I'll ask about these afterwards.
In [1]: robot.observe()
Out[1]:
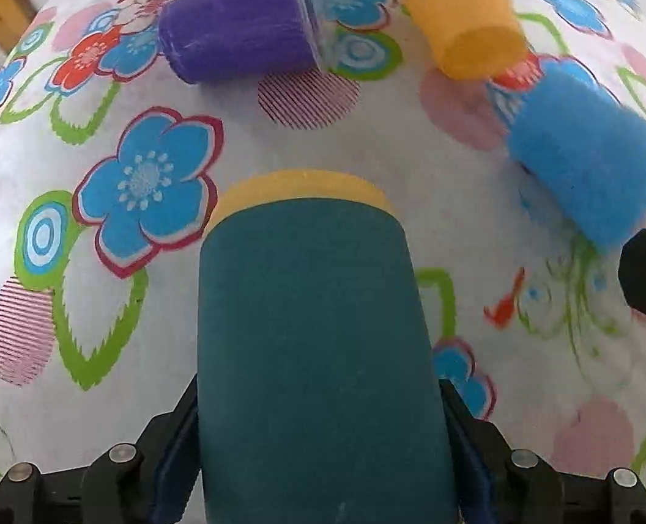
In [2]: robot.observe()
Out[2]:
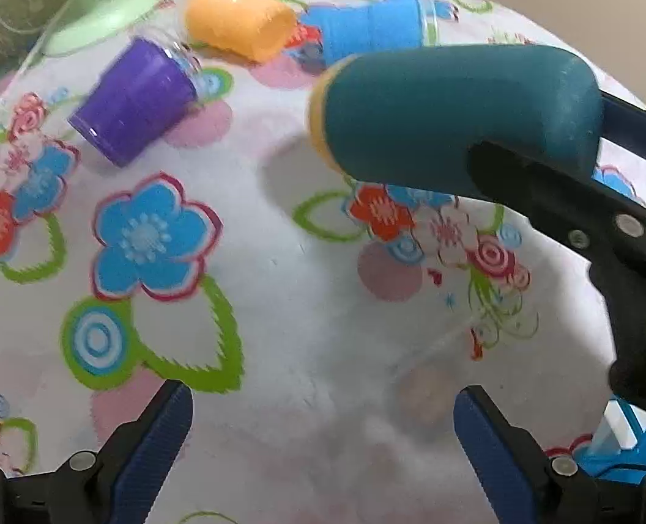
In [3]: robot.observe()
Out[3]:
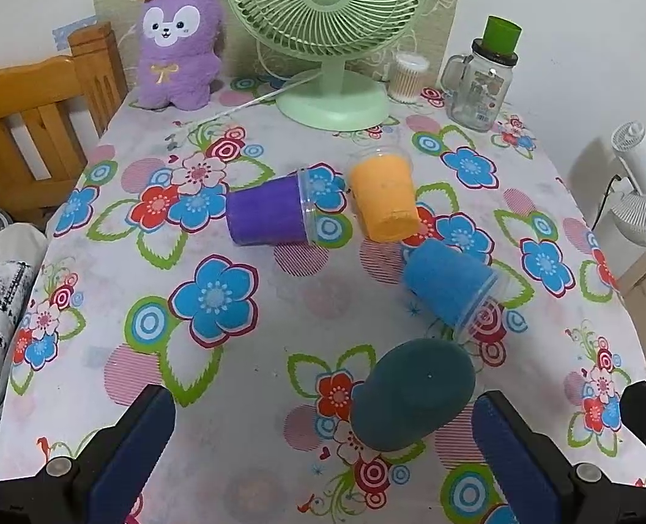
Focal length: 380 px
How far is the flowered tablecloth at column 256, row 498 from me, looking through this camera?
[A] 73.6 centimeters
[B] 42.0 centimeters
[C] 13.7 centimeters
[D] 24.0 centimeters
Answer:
D
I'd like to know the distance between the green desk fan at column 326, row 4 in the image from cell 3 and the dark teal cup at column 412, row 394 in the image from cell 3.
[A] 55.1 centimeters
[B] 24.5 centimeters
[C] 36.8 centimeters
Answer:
C
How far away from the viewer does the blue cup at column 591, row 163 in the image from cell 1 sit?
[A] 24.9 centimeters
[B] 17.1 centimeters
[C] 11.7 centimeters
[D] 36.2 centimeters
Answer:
C
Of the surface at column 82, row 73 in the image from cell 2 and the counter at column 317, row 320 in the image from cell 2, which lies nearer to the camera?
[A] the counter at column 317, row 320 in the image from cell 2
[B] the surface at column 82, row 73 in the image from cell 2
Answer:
A
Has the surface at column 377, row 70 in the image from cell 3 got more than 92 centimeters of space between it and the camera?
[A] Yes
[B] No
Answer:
B
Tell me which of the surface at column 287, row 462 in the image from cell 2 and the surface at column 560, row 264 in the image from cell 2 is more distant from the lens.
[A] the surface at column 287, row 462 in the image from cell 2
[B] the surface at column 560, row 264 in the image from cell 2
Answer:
B
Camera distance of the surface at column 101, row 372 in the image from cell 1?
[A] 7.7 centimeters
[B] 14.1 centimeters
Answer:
B
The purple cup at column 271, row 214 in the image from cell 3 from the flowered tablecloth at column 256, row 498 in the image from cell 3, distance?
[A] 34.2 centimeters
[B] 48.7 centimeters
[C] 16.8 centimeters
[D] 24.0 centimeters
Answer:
D
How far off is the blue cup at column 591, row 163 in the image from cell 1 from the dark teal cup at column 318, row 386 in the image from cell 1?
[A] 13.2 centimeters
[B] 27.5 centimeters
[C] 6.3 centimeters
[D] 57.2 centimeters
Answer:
A
